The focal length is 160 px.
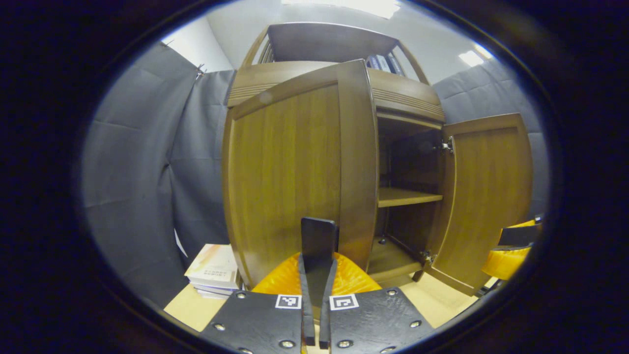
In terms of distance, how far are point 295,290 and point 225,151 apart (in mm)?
263

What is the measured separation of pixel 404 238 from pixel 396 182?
287 mm

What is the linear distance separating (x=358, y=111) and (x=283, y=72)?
0.277 metres

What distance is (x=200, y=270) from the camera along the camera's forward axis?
303 mm

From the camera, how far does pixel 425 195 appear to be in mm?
369

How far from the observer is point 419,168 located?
1.535ft

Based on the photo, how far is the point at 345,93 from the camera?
0.130 metres

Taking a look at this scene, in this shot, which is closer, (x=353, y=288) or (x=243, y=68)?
(x=353, y=288)

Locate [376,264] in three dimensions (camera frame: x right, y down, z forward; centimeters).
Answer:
(22.4, 35.6, 45.4)

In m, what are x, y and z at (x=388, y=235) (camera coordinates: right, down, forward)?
(0.374, 0.332, 0.683)

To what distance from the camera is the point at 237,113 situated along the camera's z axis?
0.749 feet

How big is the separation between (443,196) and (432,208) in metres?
0.074

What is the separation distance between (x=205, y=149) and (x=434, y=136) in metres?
1.062

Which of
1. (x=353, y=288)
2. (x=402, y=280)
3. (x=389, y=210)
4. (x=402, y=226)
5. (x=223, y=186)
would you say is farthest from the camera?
(x=389, y=210)

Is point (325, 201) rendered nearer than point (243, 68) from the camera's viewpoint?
Yes

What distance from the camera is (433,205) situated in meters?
0.389

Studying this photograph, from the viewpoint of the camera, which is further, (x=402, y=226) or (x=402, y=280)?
(x=402, y=226)

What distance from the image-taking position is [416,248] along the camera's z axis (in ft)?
1.441

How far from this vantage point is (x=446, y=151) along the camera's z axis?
316 millimetres

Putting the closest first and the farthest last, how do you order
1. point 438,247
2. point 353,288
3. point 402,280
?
point 353,288 → point 438,247 → point 402,280

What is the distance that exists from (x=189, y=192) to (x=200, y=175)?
0.134 m

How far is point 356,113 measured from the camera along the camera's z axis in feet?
0.415

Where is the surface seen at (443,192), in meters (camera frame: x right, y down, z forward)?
(0.376, 0.049, 0.339)
